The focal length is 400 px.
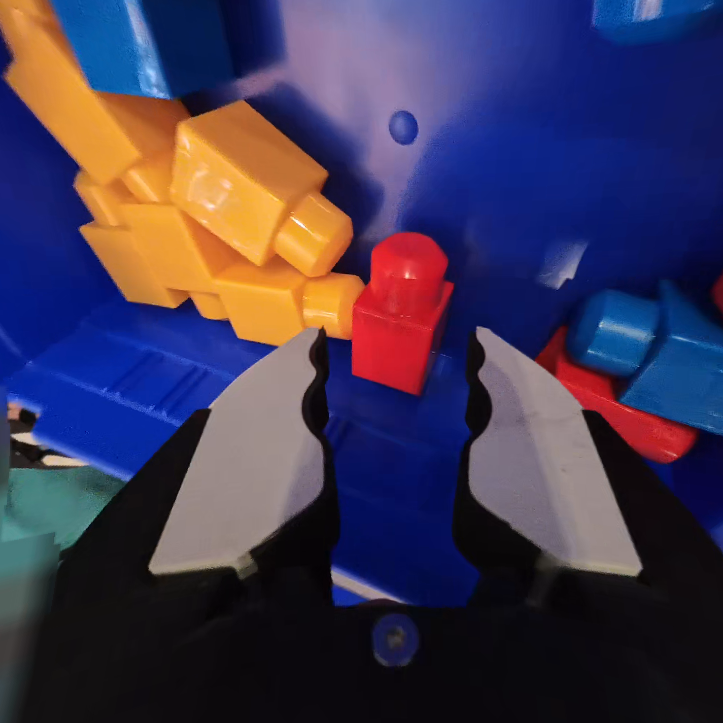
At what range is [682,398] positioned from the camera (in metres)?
0.111

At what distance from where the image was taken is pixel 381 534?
0.131 m

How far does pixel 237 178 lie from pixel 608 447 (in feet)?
0.416

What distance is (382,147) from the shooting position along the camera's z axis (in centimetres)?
13.5

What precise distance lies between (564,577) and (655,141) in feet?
0.376

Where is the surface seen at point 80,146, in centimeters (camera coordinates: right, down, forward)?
(-9.5, -7.4, 14.7)

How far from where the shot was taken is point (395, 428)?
0.515 ft

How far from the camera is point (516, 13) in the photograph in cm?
9.8

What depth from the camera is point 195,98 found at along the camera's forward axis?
0.152 metres

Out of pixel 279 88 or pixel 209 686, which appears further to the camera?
pixel 279 88

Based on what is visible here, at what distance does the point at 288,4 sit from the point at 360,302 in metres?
0.089

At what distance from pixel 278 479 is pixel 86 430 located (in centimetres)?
12.3

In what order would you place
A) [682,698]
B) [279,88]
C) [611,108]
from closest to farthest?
[682,698] → [611,108] → [279,88]

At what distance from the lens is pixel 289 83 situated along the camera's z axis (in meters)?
0.134

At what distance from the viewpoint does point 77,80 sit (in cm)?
13.1

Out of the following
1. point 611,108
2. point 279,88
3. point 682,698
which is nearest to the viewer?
point 682,698

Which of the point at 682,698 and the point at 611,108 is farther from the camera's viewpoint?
the point at 611,108

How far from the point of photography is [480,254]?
0.145 metres

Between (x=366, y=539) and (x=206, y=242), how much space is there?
124 mm

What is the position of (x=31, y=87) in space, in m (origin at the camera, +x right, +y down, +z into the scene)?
(-0.104, -0.088, 0.139)

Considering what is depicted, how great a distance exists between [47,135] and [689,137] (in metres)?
0.216

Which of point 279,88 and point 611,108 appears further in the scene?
point 279,88

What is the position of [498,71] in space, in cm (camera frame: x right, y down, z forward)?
(3.9, -8.1, 10.8)
